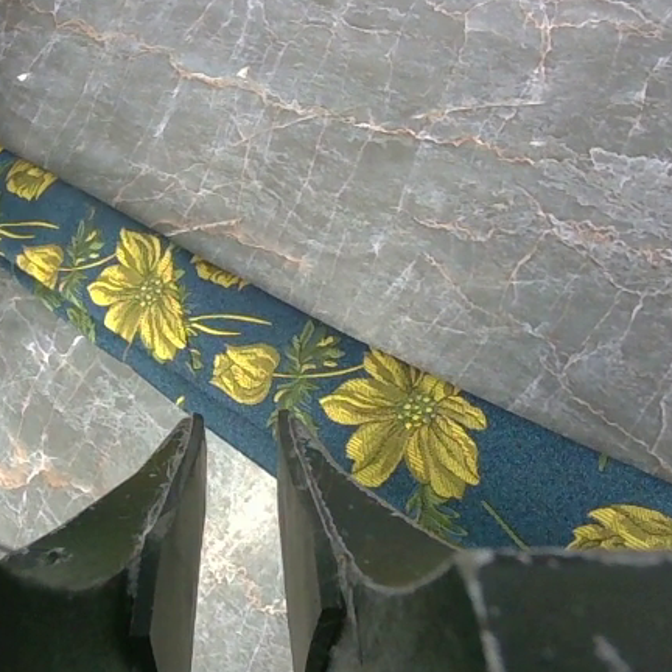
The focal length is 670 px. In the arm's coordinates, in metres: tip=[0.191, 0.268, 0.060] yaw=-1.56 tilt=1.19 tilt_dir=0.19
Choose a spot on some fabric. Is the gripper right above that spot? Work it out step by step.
Fabric: pixel (500, 484)
Where the gripper would land: (313, 455)
Error right in the picture ≈ 0.051 m
Error up in the picture ≈ -0.011 m
Picture right, in the arm's axes = (cos(yaw), sin(yaw)) = (cos(-1.56), sin(-1.56)) = (0.011, -1.000)
Picture up, in the arm's axes = (-sin(yaw), cos(yaw)) = (1.000, 0.011)
Move = error right × picture right + error up × picture up = 0.051 × (0.011, -1.000) + (-0.011) × (1.000, 0.011) = (-0.010, -0.051) m
Target = tip + move = (0.191, 0.268) + (-0.010, -0.051) = (0.181, 0.217) m
Length of the move = √((-0.010)² + (-0.051)²) = 0.052 m
Lined up (within 0.02 m)? 0.052 ≥ 0.02, so no
